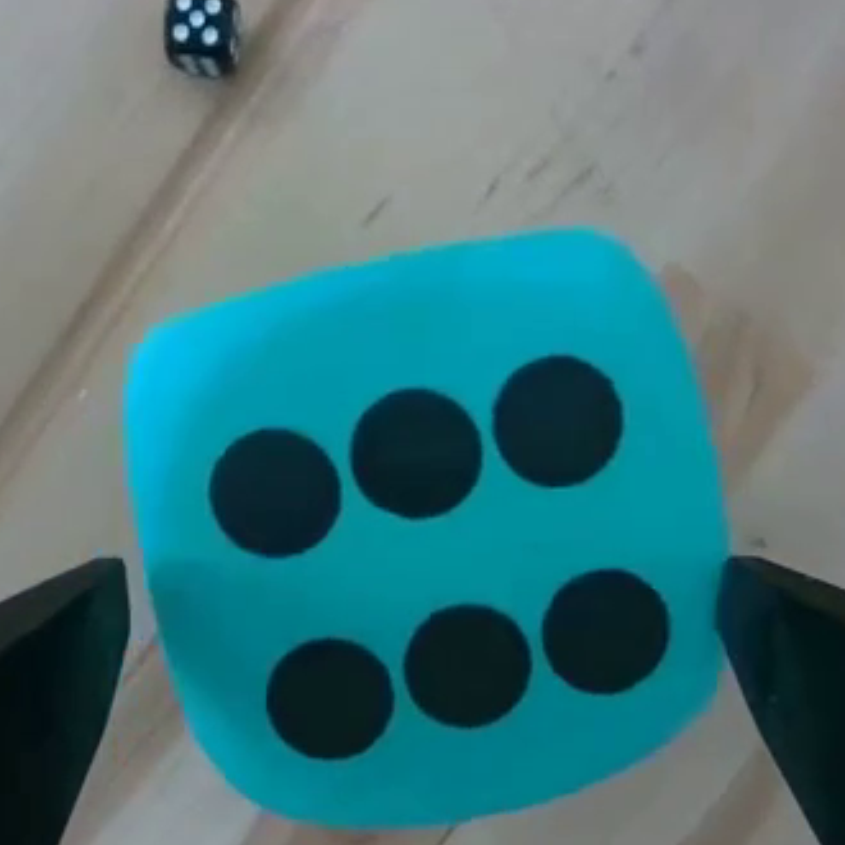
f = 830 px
### Which way would you flick the teal die near (x=426, y=459), right or left from the camera's view, to shrink its gap to the tiny black die near (x=190, y=26)?
Left

### If a second camera were placed far out along the first camera's view direction, facing back at it, which object would it see as more distant, the tiny black die near (x=190, y=26) or the teal die near (x=426, y=459)?
The teal die

### First claim: the teal die near (x=426, y=459) is not nearer the camera than the tiny black die near (x=190, y=26). Second claim: the tiny black die near (x=190, y=26) is not nearer the camera than the teal die near (x=426, y=459). Which is accurate, the first claim or the second claim?
The second claim

### If a printer prints this photo starting from its top edge, which of the tiny black die near (x=190, y=26) or the teal die near (x=426, y=459) gets printed first?
The tiny black die

### From which side should air be blown at the tiny black die near (x=190, y=26) to move it toward the photo's middle, left or right?
Left

